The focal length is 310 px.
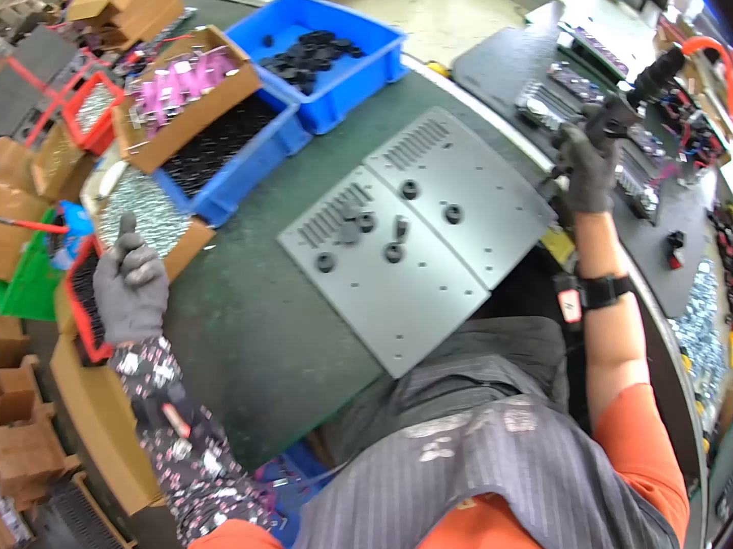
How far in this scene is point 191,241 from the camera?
398 millimetres

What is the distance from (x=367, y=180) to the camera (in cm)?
39.0

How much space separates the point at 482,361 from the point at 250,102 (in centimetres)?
53.9

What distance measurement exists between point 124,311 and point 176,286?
18.1 cm

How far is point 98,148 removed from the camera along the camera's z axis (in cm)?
41.6

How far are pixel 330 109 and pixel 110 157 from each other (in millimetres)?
462

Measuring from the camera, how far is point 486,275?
358mm

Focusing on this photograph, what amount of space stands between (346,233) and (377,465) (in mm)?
266

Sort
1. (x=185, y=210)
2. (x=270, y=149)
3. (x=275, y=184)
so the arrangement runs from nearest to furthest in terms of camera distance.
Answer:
(x=185, y=210)
(x=270, y=149)
(x=275, y=184)

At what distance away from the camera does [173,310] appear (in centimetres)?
40.4

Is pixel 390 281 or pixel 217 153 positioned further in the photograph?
pixel 217 153

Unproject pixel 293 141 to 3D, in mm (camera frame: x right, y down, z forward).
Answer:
(-97, -189, 403)

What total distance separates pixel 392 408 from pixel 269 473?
0.47 metres

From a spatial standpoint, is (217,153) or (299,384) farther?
(217,153)

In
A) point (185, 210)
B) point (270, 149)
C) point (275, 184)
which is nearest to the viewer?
point (185, 210)

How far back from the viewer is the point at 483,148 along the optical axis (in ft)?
1.29

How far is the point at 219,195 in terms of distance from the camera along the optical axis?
1.176 feet

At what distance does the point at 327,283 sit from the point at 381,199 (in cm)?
12.5

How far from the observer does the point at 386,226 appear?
37.7 cm

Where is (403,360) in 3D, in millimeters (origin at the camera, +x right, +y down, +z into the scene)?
(44, 98, 350)

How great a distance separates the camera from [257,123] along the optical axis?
41.2 centimetres

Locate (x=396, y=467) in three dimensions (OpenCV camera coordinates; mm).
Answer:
(35, 185, 260)
